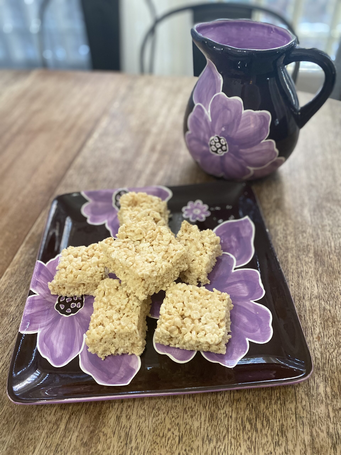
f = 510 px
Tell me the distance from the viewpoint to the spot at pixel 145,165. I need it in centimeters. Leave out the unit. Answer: 71.9
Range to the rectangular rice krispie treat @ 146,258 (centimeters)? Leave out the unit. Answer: 50.1
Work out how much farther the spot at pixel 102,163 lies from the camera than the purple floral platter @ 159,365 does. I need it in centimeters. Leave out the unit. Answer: 26.3
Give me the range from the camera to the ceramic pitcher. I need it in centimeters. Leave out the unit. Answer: 55.7
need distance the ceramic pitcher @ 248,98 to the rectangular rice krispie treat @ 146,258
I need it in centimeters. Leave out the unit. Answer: 21.2
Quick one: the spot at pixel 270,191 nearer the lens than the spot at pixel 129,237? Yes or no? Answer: No.
